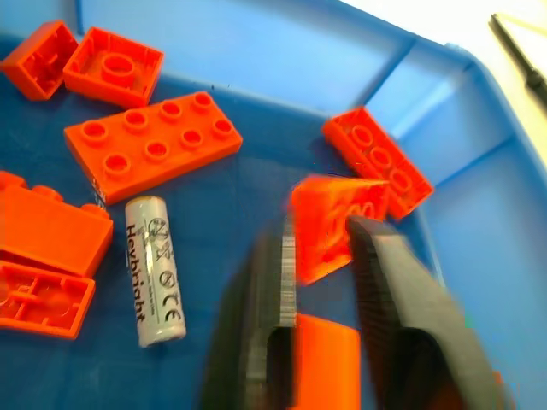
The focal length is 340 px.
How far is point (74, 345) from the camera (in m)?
0.10
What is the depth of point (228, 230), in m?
0.13
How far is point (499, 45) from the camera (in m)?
0.35
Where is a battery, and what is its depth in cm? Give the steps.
Pixel: (150, 256)
Edges: (141, 197), (163, 341)
Size in pixels = sqrt((163 - 141)**2 + (341 - 197)**2) = 146 px
True size ~ 4.9 cm
Distance = focal length * true size / size in pixels = 340 * 4.9 / 146 = 11.4 cm
